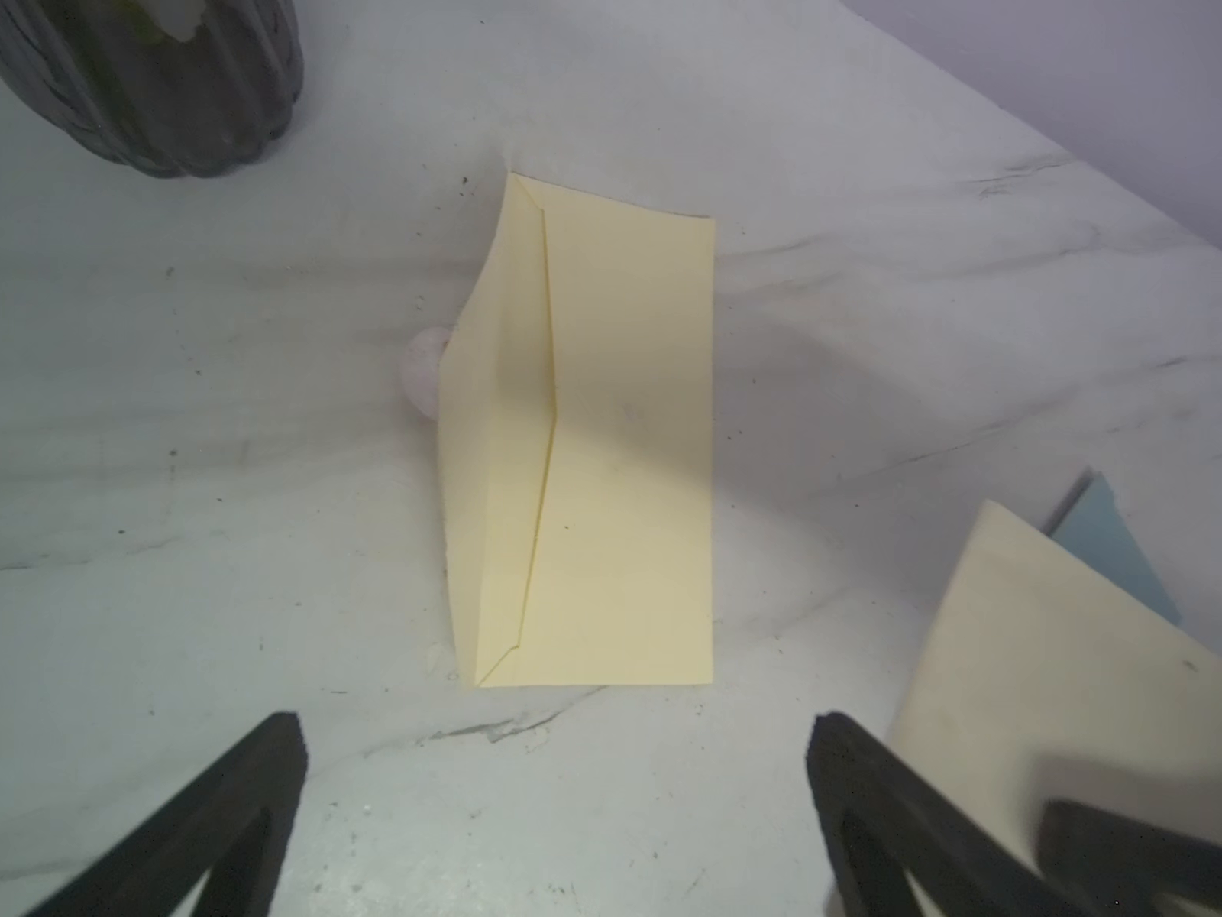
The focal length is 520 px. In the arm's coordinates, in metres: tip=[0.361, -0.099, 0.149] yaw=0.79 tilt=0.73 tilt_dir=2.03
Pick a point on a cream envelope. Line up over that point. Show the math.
Cream envelope: at (627, 444)
Spot straight below the gripper: (479, 646)
Error right in the picture ≈ 0.068 m
Error up in the picture ≈ 0.085 m
Picture right, in the arm's axes = (cos(yaw), sin(yaw)) = (cos(0.79), sin(0.79)) = (0.704, 0.710)
Picture up, in the arm's axes = (-sin(yaw), cos(yaw)) = (-0.710, 0.704)
Move = error right * picture right + error up * picture up = 0.068 * (0.704, 0.710) + 0.085 * (-0.710, 0.704) = (-0.012, 0.108) m
New position = tip + move = (0.361, -0.099) + (-0.012, 0.108) = (0.349, 0.009) m
Distance to move = sqrt((-0.012)^2 + 0.108^2) = 0.109 m
Lined up already (within 0.02 m)? 0.109 >= 0.02, so no
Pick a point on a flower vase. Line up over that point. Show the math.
Flower vase: at (160, 79)
Spot straight below the gripper: (479, 646)
Error right in the picture ≈ -0.118 m
Error up in the picture ≈ 0.179 m
Picture right, in the arm's axes = (cos(yaw), sin(yaw)) = (cos(0.79), sin(0.79)) = (0.704, 0.710)
Picture up, in the arm's axes = (-sin(yaw), cos(yaw)) = (-0.710, 0.704)
Move = error right * picture right + error up * picture up = -0.118 * (0.704, 0.710) + 0.179 * (-0.710, 0.704) = (-0.210, 0.042) m
New position = tip + move = (0.361, -0.099) + (-0.210, 0.042) = (0.151, -0.057) m
Distance to move = sqrt((-0.210)^2 + 0.042^2) = 0.214 m
Lined up already (within 0.02 m)? 0.214 >= 0.02, so no
